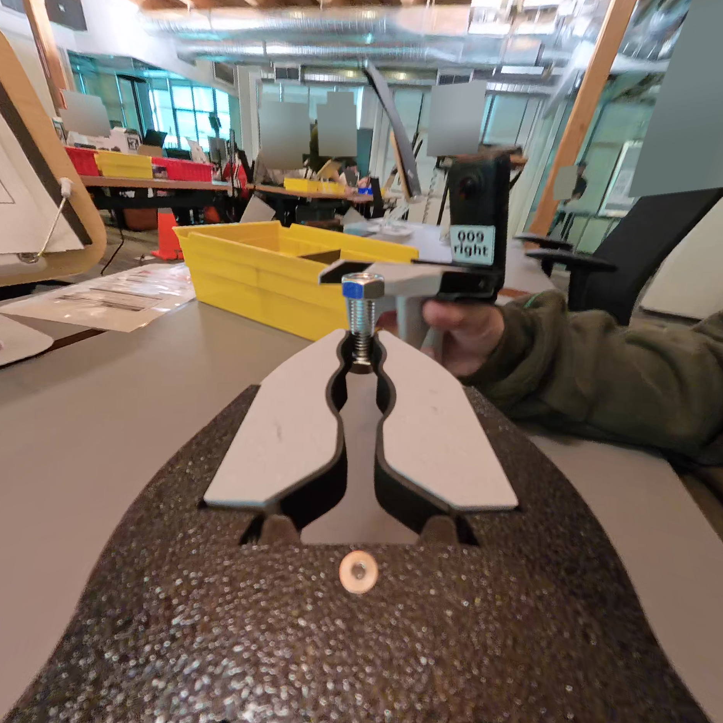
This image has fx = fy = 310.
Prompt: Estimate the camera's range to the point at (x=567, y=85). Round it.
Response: 434 cm

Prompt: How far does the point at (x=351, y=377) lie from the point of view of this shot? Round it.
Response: 33 cm

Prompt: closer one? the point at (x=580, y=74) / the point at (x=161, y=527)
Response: The point at (x=161, y=527)

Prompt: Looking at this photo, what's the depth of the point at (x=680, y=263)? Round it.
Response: 313 cm

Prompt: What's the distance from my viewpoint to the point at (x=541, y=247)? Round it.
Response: 132 cm

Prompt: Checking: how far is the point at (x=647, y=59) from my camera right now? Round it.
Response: 343 cm

